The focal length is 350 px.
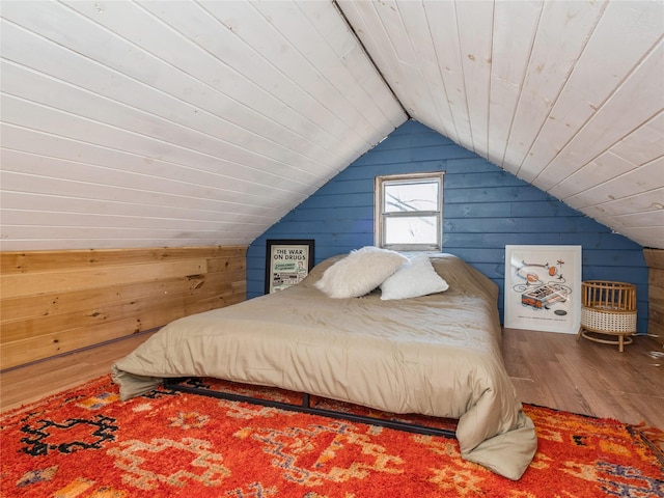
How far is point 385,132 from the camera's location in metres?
3.40

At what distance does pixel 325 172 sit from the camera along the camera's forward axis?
3498mm

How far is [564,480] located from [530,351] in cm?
150

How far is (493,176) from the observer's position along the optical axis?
3182 millimetres

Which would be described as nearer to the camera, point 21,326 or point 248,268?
point 21,326

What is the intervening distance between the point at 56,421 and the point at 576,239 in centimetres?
372

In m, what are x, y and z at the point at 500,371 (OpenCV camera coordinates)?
(0.65, 0.47, 1.33)

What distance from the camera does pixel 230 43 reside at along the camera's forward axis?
1549 mm

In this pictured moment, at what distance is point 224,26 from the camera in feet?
4.78

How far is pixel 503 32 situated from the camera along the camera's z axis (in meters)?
1.17

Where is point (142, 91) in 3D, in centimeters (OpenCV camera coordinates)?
(-86, -71, 156)

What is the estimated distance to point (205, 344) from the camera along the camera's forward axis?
5.78 ft

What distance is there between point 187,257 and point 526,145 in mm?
3018

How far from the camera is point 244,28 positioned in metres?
1.51

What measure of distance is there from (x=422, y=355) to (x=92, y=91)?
175 centimetres

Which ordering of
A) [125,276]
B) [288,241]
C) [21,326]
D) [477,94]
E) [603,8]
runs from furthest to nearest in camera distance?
[288,241] → [125,276] → [21,326] → [477,94] → [603,8]

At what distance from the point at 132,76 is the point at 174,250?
79.9 inches

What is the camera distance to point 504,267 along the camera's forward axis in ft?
10.4

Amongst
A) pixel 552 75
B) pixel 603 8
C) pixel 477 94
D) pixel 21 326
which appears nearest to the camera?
pixel 603 8

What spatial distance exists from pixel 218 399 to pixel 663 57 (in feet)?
6.94

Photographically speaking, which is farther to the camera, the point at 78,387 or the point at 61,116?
the point at 78,387

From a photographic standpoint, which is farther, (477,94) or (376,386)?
(477,94)

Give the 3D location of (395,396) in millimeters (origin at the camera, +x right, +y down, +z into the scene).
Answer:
(260, 603, 1408)
